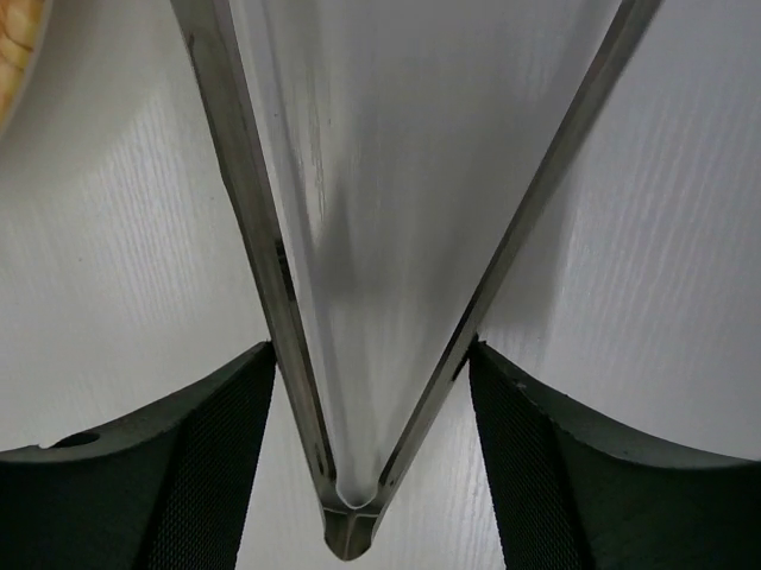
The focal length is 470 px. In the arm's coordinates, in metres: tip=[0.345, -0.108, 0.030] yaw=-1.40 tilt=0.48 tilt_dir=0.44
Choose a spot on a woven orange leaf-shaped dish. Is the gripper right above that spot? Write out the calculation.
Woven orange leaf-shaped dish: pixel (25, 23)
Where the gripper would land: (374, 333)
Gap right in the image ≈ -0.076 m
Gap up in the image ≈ 0.090 m
Image right, in the arm's axes = (cos(yaw), sin(yaw)) = (cos(-1.40), sin(-1.40)) = (0.170, -0.985)
Image up, in the arm's axes = (-sin(yaw), cos(yaw)) = (0.985, 0.170)
Move = gap right · image right + gap up · image up = -0.076 · (0.170, -0.985) + 0.090 · (0.985, 0.170) = (0.076, 0.090) m
New position = tip + move = (0.345, -0.108) + (0.076, 0.090) = (0.421, -0.018) m
Length of the move = √(0.076² + 0.090²) = 0.118 m
Lined up (within 0.02 m)? 0.118 ≥ 0.02, so no
